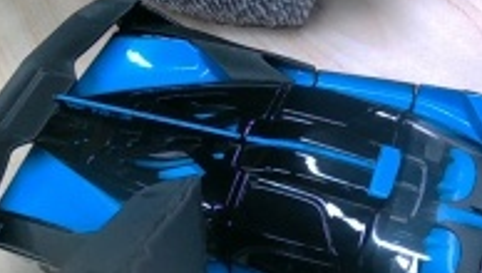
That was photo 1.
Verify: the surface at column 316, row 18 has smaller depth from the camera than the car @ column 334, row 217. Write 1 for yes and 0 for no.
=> 0
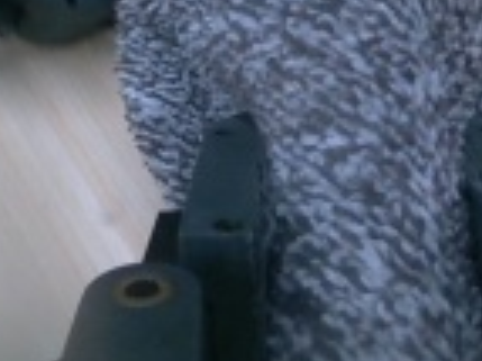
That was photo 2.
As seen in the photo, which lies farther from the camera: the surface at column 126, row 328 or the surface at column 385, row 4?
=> Farther: the surface at column 385, row 4
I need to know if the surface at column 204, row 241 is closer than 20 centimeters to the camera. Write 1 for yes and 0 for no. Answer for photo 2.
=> 1
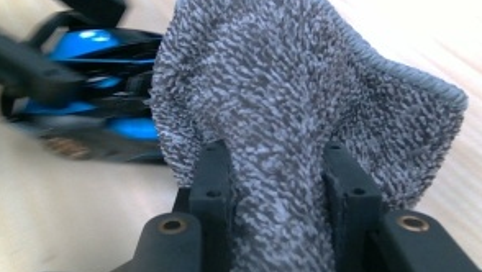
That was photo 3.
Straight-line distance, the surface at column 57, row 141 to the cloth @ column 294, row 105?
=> Looks like 11.6 centimeters.
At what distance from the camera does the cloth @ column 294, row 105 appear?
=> Maybe 9.3 centimeters.
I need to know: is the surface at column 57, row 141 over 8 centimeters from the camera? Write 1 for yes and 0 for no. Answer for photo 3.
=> 1
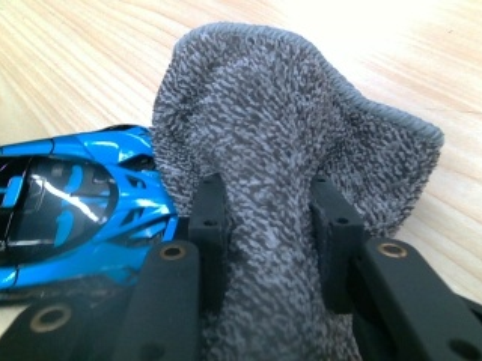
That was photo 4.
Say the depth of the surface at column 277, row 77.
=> Close to 9.4 centimeters.
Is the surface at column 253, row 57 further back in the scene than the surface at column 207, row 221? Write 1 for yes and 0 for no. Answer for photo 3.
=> 1
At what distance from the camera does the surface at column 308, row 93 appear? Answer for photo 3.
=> The surface at column 308, row 93 sits about 9.6 centimeters away.
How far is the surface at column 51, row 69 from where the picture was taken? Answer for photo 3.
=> That's 13.6 centimeters.
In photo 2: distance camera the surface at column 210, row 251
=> Approximately 7.1 centimeters.
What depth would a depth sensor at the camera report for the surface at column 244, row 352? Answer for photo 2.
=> Roughly 7.2 centimeters.
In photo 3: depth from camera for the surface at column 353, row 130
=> That's 10.7 centimeters.
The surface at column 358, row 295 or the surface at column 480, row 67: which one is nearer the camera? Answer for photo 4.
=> The surface at column 358, row 295 is closer to the camera.
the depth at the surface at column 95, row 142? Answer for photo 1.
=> Approximately 12.5 centimeters.
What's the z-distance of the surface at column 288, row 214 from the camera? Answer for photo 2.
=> Somewhere near 8.1 centimeters.
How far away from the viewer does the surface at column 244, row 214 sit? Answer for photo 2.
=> I'd say 7.3 centimeters.
